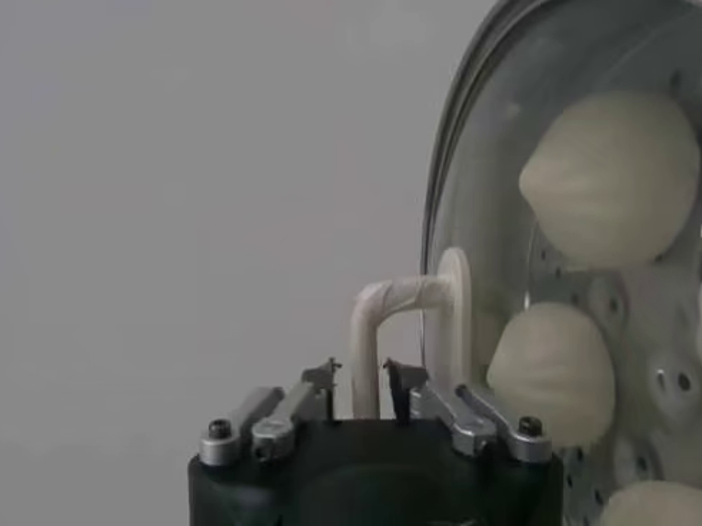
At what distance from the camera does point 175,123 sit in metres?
0.49

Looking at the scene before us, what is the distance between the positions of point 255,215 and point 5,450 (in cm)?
32.1

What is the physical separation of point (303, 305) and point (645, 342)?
0.33m

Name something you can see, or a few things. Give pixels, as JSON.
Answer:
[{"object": "glass cover", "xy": [449, 186]}]

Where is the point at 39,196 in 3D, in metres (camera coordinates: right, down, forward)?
(-0.309, -0.066, 0.454)

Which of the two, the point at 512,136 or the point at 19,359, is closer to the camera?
the point at 512,136

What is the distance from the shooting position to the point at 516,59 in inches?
7.91

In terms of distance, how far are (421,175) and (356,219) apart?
0.285 ft

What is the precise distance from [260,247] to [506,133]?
0.30 meters

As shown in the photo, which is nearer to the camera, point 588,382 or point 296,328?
point 588,382

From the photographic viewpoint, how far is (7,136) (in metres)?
0.46

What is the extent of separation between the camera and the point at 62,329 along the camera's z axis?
1.451 ft

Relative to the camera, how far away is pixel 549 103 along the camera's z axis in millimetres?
225

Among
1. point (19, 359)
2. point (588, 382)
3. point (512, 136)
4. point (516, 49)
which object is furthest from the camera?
point (19, 359)

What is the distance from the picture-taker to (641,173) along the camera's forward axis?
176 millimetres

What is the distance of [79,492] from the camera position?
42.9 cm

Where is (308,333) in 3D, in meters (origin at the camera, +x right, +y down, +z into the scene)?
(-0.044, 0.072, 0.482)

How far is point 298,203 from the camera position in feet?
1.63
